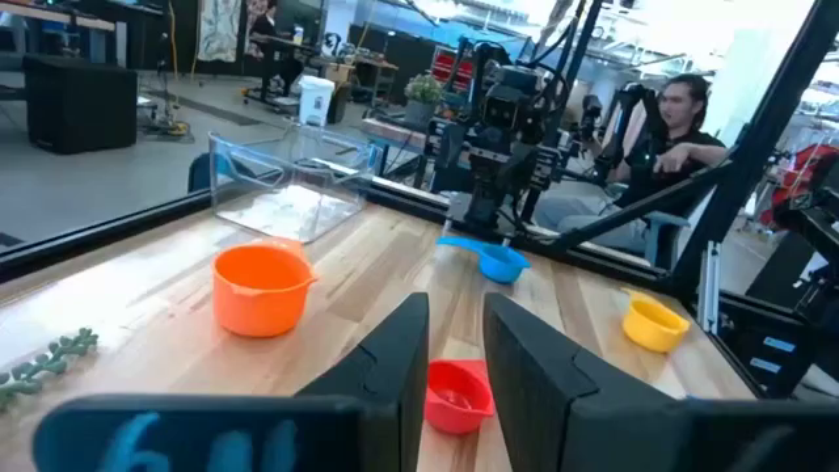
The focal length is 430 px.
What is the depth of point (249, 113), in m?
4.59
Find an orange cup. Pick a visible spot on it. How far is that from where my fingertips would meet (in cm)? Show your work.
Where the fingertips would meet: pixel (461, 313), depth ~ 11.0 cm
Orange cup: pixel (264, 277), depth ~ 41.2 cm
Ahead = object depth - fingertip depth = 41.2 - 11.0 = 30.2 cm
Right of the fingertips ~ -16.4 cm
Down from the fingertips ~ 1.8 cm
Distance = sqrt(ahead**2 + right**2 + down**2) = sqrt(30.2**2 + (-16.4)**2 + 1.8**2) = 34.4 cm
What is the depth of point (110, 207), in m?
2.27
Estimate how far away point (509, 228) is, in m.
0.76
